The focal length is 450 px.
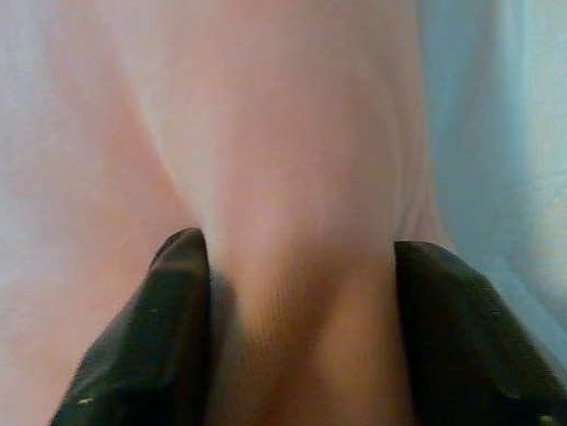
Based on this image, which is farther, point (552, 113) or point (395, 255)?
point (552, 113)

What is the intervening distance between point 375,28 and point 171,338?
7.4 cm

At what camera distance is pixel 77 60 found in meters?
0.112

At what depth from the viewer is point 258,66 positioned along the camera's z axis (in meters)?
0.082

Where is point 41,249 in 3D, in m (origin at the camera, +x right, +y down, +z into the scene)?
(-0.066, 0.010, 0.121)

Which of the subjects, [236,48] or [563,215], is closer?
[236,48]

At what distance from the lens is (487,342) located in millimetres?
64

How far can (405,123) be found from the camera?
0.102 meters

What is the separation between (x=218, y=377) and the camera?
0.071 m

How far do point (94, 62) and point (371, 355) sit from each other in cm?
9.2

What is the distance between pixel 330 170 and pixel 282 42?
2.5 centimetres

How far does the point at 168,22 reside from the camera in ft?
0.302

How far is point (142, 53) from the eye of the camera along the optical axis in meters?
0.096

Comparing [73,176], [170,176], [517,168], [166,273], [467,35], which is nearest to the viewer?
[166,273]

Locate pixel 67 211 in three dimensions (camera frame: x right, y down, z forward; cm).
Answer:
(-5.7, 0.0, 11.8)

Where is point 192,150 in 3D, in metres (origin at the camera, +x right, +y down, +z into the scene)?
(-0.017, -0.012, 0.085)

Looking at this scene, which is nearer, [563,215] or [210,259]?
[210,259]

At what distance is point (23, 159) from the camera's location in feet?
0.405

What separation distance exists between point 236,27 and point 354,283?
0.051 meters

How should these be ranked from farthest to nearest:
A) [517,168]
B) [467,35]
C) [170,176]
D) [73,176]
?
[467,35] → [517,168] → [73,176] → [170,176]

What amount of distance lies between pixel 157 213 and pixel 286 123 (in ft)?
0.146

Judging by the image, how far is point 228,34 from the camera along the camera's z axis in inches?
3.32

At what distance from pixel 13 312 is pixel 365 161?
103mm
